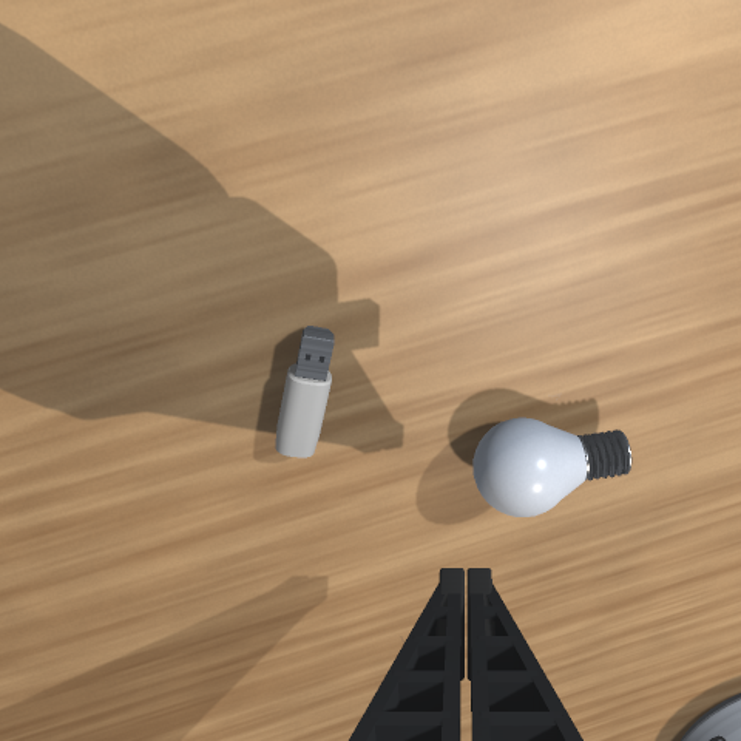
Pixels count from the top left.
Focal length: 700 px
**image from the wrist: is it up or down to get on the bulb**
Looks like up.

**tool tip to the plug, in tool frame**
About 42 millimeters to the left, 41 millimeters up and 23 millimeters forward.

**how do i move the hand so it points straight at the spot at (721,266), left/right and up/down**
That's 74 millimeters to the right and 69 millimeters up.

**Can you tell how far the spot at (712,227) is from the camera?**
195 millimeters from the camera.

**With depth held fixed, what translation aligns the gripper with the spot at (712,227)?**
Jog 69 millimeters to the right and 80 millimeters up.

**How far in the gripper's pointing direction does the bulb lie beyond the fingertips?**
24 millimeters in the pointing direction.

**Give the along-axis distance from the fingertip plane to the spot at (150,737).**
Around 41 millimeters to go.

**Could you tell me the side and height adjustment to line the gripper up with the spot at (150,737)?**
It needs 111 millimeters to the left and 96 millimeters down.

